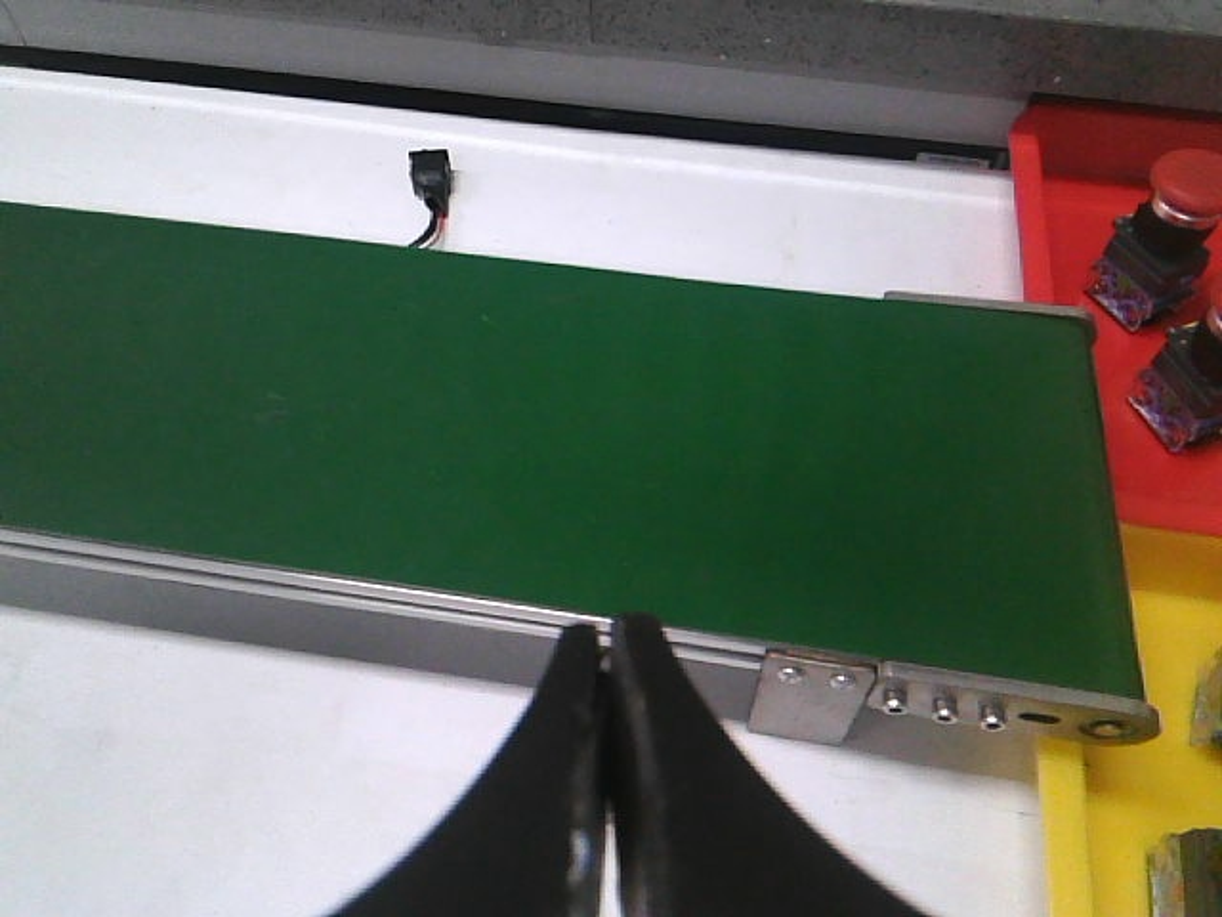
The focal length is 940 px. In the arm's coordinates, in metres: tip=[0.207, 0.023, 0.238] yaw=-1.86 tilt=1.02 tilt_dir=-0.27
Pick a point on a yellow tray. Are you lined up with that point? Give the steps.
Yellow tray: pixel (1114, 801)
Where the gripper would land if lowered straight down: below the image
Offset right in the image ≈ 0.155 m
Offset up in the image ≈ 0.053 m
Image right, in the arm's axes = (cos(yaw), sin(yaw)) = (cos(-1.86), sin(-1.86)) = (-0.285, -0.958)
Image up, in the arm's axes = (-sin(yaw), cos(yaw)) = (0.958, -0.285)
Move = offset right · image right + offset up · image up = 0.155 · (-0.285, -0.958) + 0.053 · (0.958, -0.285) = (0.007, -0.164) m
Target = tip + move = (0.207, 0.023) + (0.007, -0.164) = (0.214, -0.141) m
Distance to move = √(0.007² + (-0.164)²) = 0.164 m
Lined up (within 0.02 m)? 0.164 ≥ 0.02, so no
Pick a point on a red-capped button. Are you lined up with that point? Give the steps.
Red-capped button: pixel (1186, 176)
Where the gripper would land if lowered straight down: below the image
Offset right in the image ≈ 0.228 m
Offset up in the image ≈ 0.274 m
Image right, in the arm's axes = (cos(yaw), sin(yaw)) = (cos(-1.86), sin(-1.86)) = (-0.285, -0.958)
Image up, in the arm's axes = (-sin(yaw), cos(yaw)) = (0.958, -0.285)
Move = offset right · image right + offset up · image up = 0.228 · (-0.285, -0.958) + 0.274 · (0.958, -0.285) = (0.198, -0.297) m
Target = tip + move = (0.207, 0.023) + (0.198, -0.297) = (0.405, -0.274) m
Distance to move = √(0.198² + (-0.297)²) = 0.357 m
Lined up (within 0.02 m)? 0.357 ≥ 0.02, so no
